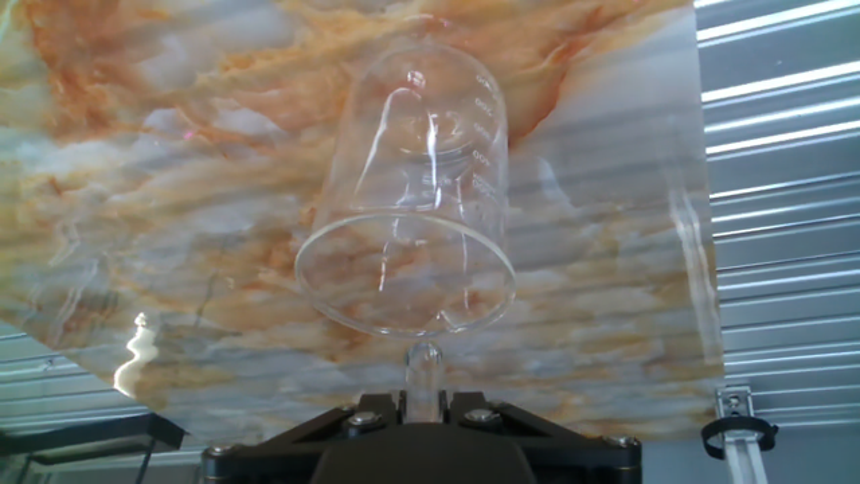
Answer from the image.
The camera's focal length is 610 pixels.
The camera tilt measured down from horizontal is 39 degrees.
